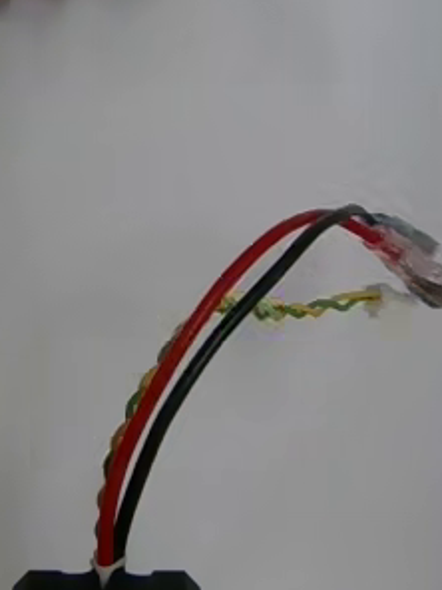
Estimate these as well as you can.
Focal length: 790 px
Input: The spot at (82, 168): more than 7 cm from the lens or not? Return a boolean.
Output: true
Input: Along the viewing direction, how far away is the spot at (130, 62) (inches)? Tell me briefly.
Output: The estimated depth of the spot at (130, 62) from the camera is 6.8 in.
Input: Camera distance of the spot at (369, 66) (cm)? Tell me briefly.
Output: Measured from the camera, the spot at (369, 66) is 18.2 cm away.
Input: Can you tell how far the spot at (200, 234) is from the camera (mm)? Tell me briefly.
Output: The range from the camera to the spot at (200, 234) is 188 mm.
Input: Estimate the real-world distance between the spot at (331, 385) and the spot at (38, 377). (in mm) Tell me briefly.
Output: The straight-line distance between the spot at (331, 385) and the spot at (38, 377) is 73 mm.
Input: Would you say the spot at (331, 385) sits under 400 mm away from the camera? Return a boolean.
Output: true
